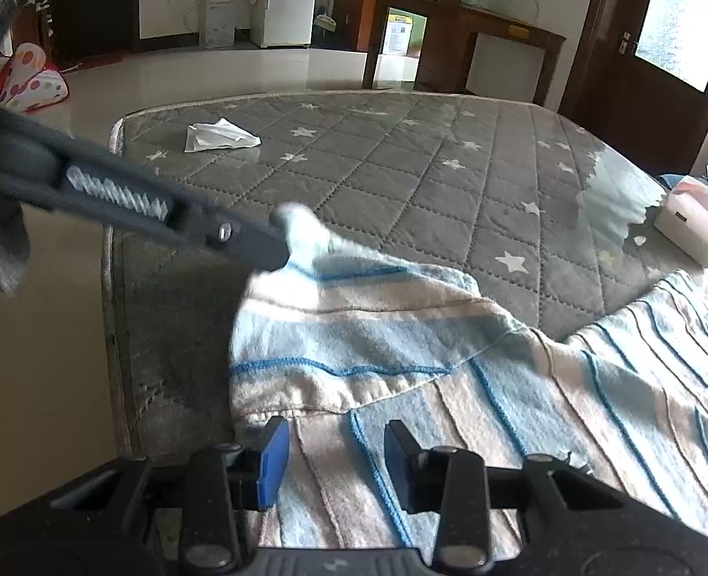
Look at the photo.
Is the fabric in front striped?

Yes, the fabric in front has stripes.

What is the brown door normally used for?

Entering or leaving a room

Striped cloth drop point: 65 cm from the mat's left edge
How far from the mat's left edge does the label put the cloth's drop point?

65 cm

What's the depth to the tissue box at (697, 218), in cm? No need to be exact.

35

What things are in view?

Striped fabric, quilted star-patterned mat, crumpled white tissue, box, wooden table, door, gripper

